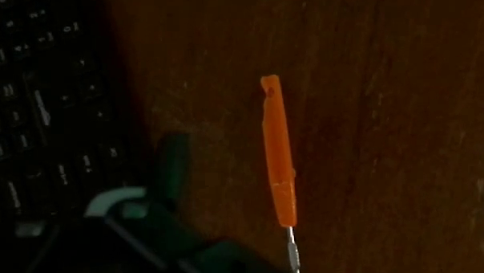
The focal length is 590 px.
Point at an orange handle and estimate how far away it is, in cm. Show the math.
Location: (275, 120)
Edges: (267, 76), (289, 227)
Apparent size = sqrt((289 - 267)^2 + (227 - 76)^2) = 153 px
Physical size: about 10.4 cm
Depth = focal length * physical size / apparent size = 590 * 10.4 / 153 = 40.1 cm
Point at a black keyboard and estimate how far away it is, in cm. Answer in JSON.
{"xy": [8, 11], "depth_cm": 43.0}
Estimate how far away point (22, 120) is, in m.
0.422
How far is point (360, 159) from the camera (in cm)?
40.6
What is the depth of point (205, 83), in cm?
42.4
